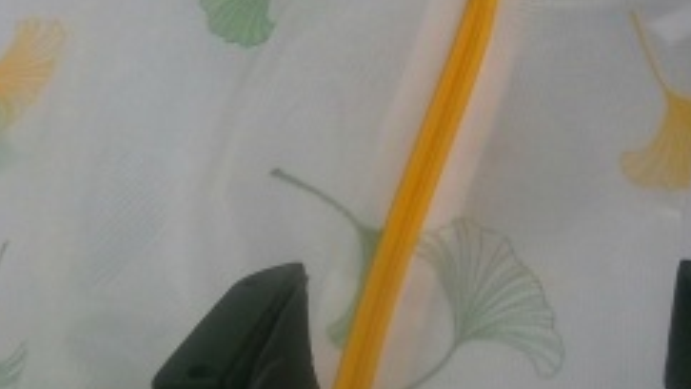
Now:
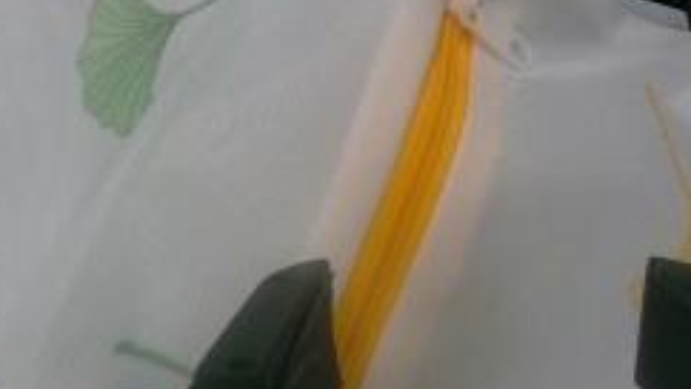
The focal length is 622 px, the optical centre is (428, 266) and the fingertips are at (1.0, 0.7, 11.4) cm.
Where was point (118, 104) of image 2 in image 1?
[238, 28]
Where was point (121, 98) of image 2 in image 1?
[240, 25]
